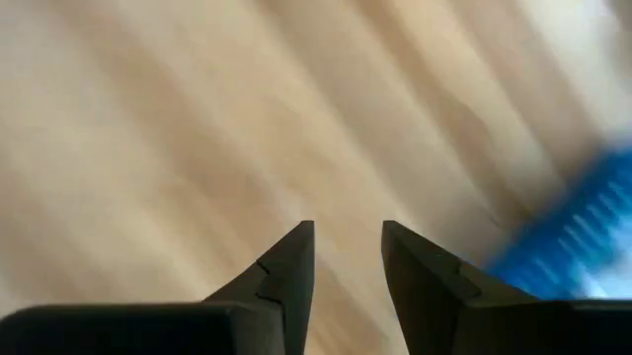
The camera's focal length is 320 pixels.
From where this photo was taken, how far away is the spot at pixel (449, 218)? (Unit: inches) Format: JSON
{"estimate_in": 7.8}
Estimate how far from the lens the spot at pixel (24, 212) is. (Unit: inches) Format: JSON
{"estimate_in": 7.2}
What is the distance between the camera and the spot at pixel (566, 153)? (Unit: inches) Format: JSON
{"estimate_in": 7.6}
how far away is the spot at pixel (24, 212) from the spot at pixel (449, 218)
(Unit: inches) Format: JSON
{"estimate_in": 10.0}
Quick one: depth of the spot at pixel (212, 252)? (Unit: inches) Format: JSON
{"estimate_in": 7.6}
Please compute the straight-line distance between the spot at pixel (212, 252) and the spot at pixel (574, 175). (Unit: inches) Format: JSON
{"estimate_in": 9.0}
Guess how far the spot at pixel (442, 106) is from the lens. (Unit: inches) Format: JSON
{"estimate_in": 7.3}
